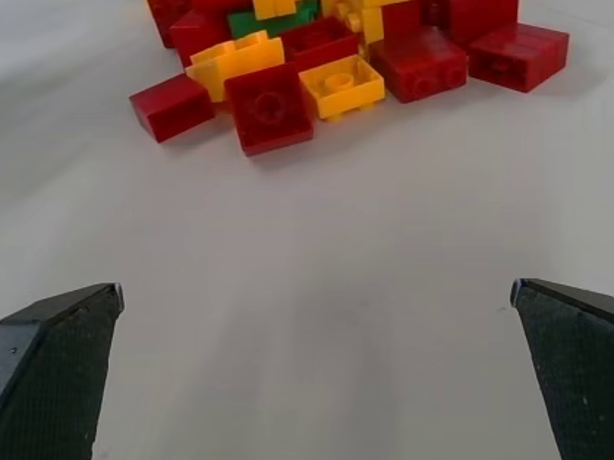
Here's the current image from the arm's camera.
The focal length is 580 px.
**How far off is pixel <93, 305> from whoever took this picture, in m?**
approx. 0.090 m

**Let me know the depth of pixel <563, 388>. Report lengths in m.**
approx. 0.087 m

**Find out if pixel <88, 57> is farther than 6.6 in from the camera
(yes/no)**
yes

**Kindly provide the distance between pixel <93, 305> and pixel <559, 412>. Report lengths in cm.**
approx. 7.4 cm

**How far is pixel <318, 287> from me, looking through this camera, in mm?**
approx. 181 mm

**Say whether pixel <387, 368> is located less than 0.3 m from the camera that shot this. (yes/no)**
yes

